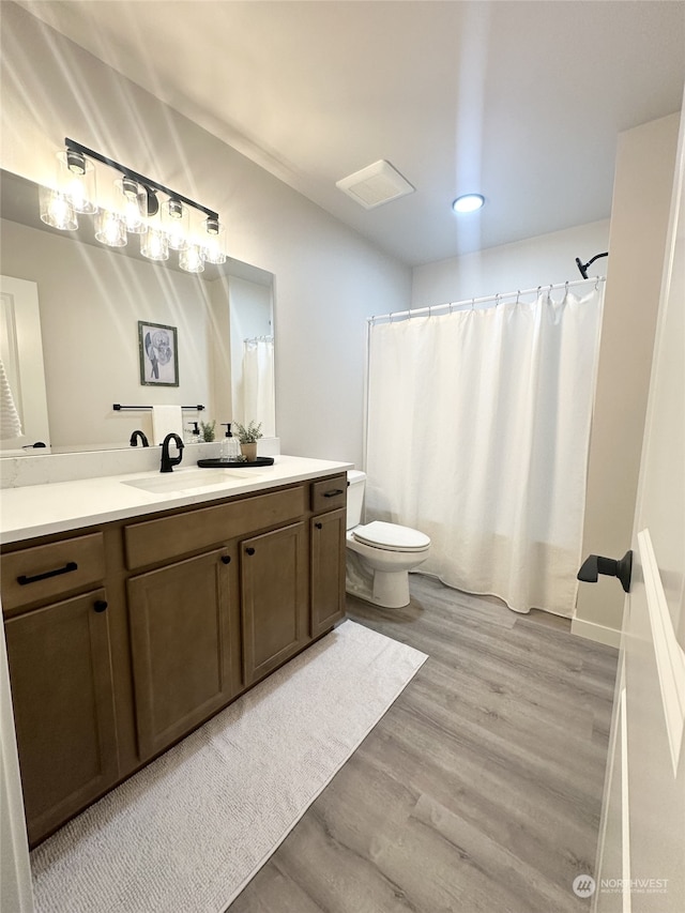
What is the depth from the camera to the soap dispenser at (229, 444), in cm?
193.0
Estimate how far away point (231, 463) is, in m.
1.831
